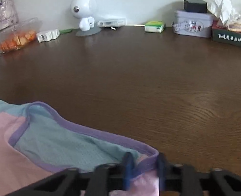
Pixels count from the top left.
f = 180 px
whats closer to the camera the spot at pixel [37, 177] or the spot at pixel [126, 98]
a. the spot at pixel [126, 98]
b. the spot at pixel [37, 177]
b
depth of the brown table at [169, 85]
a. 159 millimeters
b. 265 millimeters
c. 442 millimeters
b
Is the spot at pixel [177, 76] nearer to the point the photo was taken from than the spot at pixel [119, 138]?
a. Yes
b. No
b
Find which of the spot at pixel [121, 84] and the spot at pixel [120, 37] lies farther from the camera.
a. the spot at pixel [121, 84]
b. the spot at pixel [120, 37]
b
